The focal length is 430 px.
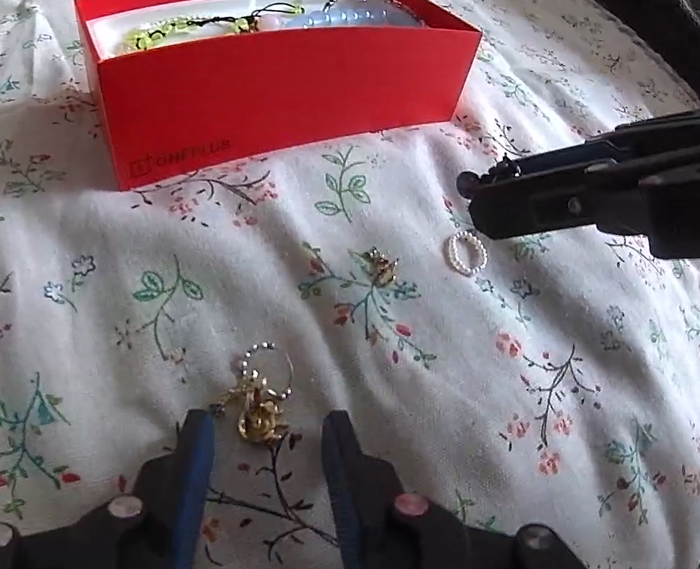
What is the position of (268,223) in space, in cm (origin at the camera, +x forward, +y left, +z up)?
(15.1, 2.8, 2.2)

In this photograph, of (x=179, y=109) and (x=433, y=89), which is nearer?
(x=179, y=109)

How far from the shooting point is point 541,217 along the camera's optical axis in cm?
12.7

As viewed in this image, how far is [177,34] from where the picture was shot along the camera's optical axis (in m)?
0.160

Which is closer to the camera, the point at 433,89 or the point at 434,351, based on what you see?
the point at 434,351

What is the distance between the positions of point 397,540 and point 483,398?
0.072 meters

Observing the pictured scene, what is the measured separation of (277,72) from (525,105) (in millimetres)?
188

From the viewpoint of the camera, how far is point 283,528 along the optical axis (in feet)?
0.326

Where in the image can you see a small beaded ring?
(261, 398)

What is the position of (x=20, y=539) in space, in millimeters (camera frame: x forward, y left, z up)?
(53, 60, -48)

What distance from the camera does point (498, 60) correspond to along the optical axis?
296mm

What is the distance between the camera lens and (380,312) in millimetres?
145

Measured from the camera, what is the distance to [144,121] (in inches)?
5.11

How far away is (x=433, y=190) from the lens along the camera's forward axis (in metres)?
0.189

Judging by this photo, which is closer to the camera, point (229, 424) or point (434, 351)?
point (229, 424)

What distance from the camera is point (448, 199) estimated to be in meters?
0.189

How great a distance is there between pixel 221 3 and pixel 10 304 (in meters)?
0.174

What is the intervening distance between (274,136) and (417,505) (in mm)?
146

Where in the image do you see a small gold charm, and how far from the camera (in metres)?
(381, 266), 0.157 metres

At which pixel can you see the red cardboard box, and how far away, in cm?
(284, 106), 16.1 cm

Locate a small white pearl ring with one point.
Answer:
(467,252)
